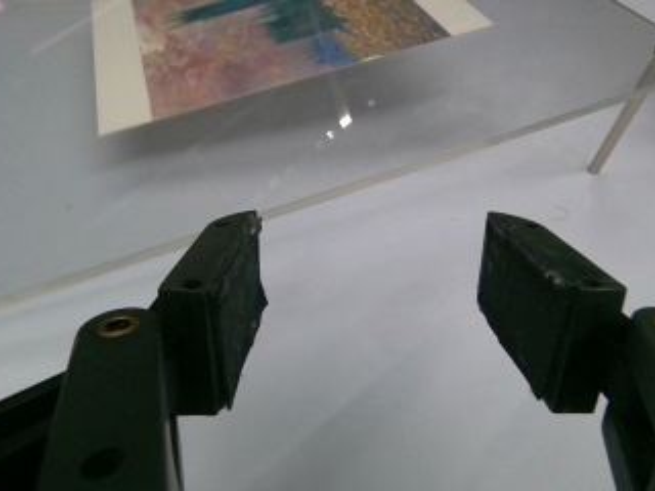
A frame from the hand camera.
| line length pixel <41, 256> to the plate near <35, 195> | 3.5 cm |
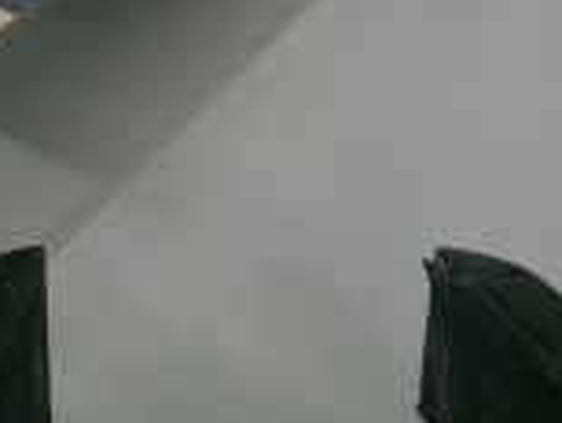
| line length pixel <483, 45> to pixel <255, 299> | 10.2 cm |
